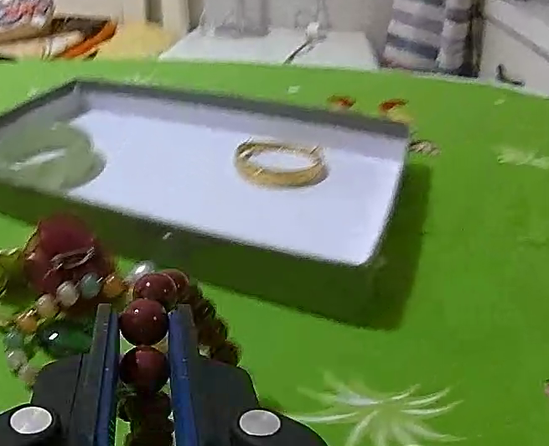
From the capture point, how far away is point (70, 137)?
1.190ft

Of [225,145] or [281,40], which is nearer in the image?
[225,145]

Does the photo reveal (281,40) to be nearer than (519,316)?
No

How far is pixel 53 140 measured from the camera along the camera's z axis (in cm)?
36.6

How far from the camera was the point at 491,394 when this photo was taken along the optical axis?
0.203 m

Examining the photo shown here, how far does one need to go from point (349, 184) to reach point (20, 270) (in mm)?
211

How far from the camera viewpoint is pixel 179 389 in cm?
8.5

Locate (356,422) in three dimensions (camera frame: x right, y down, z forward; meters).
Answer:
(0.035, 0.077, 0.192)

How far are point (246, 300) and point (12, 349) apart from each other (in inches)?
4.36

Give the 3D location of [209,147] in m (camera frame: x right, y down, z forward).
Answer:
(-0.047, -0.055, 0.377)

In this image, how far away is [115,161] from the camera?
35.7 centimetres

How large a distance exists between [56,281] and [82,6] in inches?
59.52

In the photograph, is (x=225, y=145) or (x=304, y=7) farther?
(x=304, y=7)

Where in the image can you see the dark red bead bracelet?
[147, 347]

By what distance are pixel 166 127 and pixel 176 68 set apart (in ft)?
0.593

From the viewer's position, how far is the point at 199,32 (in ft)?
4.627

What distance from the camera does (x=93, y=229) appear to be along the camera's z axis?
0.266 m

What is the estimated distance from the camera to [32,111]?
387 millimetres
